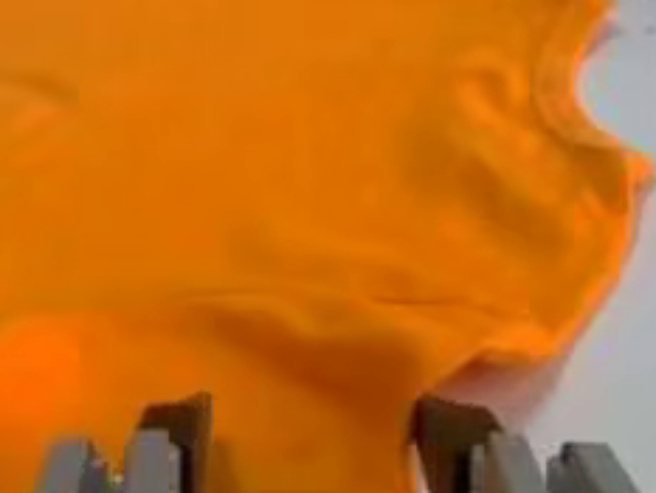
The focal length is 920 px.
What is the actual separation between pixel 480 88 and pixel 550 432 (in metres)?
0.190

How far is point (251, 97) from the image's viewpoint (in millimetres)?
405

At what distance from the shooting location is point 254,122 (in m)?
0.383

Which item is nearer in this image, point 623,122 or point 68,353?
point 68,353

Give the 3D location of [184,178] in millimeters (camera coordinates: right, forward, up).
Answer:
(-55, 347, 26)

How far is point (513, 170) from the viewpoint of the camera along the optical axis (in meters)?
0.328

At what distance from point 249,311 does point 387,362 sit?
4.4 cm

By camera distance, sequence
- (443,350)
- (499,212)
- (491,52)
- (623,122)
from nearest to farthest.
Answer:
(443,350) < (499,212) < (623,122) < (491,52)

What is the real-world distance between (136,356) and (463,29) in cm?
26.6

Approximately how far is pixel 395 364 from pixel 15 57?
31.8cm

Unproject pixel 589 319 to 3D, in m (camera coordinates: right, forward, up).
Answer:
(0.073, 0.266, -0.020)

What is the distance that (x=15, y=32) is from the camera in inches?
19.54

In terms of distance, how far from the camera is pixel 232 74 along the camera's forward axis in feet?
1.402

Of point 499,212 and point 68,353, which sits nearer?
point 68,353

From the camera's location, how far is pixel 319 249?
0.302 meters

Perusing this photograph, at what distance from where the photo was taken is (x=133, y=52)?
0.460 metres

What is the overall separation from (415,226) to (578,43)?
0.528 feet

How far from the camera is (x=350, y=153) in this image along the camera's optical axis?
1.165 ft

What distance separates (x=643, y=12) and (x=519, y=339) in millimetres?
282

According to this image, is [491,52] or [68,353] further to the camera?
[491,52]

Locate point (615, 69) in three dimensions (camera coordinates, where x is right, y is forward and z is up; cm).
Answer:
(12.5, 40.8, 7.8)

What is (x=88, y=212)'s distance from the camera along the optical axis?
0.332 meters

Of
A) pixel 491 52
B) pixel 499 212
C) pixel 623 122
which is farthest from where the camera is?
pixel 491 52
